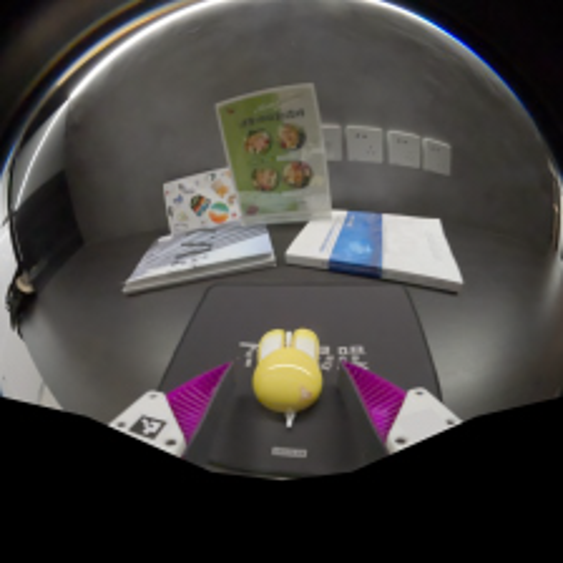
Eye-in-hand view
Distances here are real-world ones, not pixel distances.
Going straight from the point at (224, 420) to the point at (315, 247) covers 29.4 centimetres.
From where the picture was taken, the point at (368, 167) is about 44.7 centimetres away.
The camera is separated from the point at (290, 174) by 42.7 centimetres.
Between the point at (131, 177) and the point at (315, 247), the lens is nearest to the point at (315, 247).
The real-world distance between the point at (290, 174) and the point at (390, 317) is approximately 34.5 centimetres.
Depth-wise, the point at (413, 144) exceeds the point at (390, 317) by 13.2 centimetres.
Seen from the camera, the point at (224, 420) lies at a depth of 16.6 centimetres.
